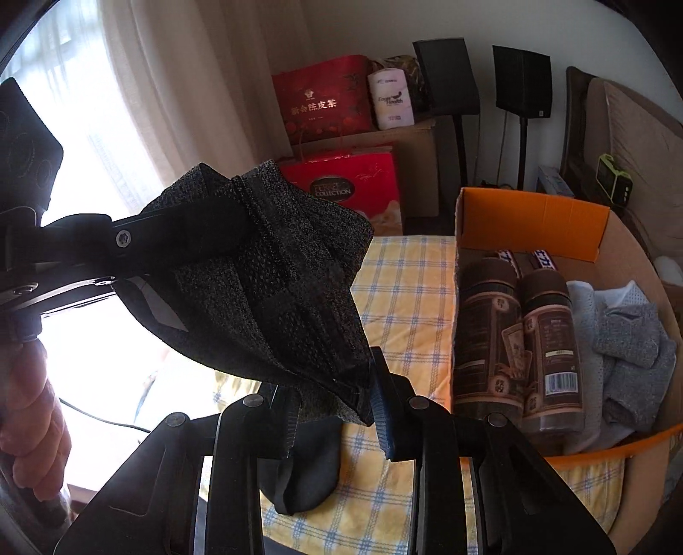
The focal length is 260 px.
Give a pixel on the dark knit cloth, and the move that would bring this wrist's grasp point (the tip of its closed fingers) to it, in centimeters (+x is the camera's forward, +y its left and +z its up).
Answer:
(281, 273), offset (-4.8, 1.8, 3.9)

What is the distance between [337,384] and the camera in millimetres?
97

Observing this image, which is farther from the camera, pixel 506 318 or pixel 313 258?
pixel 506 318

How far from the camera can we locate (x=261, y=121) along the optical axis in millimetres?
573

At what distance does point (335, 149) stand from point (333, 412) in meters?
0.62

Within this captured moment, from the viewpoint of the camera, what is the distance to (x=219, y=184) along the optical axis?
0.08 meters

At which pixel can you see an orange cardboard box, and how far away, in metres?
(529, 214), 0.258 metres

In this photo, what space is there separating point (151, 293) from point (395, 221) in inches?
24.22

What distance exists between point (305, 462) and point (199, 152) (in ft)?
1.73

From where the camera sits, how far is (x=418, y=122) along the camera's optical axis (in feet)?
1.84

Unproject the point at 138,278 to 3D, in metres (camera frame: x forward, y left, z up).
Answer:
(0.067, 0.063, 0.001)

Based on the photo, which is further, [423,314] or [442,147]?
[442,147]

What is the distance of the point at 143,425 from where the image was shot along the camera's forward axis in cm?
25.4

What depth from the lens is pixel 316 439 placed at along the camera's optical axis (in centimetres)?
20.6

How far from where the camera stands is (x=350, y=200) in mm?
618

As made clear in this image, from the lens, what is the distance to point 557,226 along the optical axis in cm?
24.8

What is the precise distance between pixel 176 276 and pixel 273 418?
0.05 m

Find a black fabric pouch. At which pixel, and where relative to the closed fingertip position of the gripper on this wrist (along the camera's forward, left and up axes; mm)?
(305, 465), offset (60, 27, -123)

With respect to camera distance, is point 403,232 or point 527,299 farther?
point 403,232

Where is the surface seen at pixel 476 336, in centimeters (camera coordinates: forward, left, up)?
(18.2, -11.1, -4.2)
